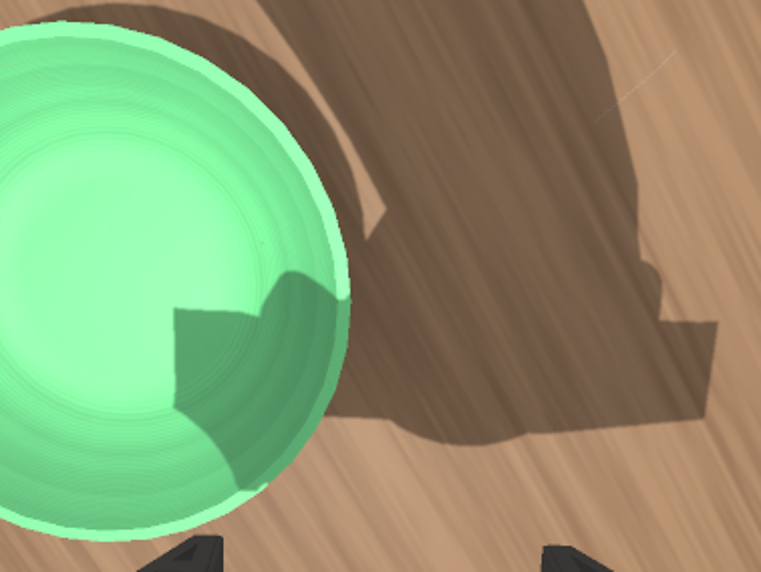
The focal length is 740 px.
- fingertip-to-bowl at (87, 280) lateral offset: 76 millimeters to the left
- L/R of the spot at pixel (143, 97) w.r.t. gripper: Left
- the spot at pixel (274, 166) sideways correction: 24 millimeters to the left
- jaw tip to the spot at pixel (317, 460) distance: 58 millimeters
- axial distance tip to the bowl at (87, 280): 54 millimeters
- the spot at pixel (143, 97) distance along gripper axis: 45 millimeters
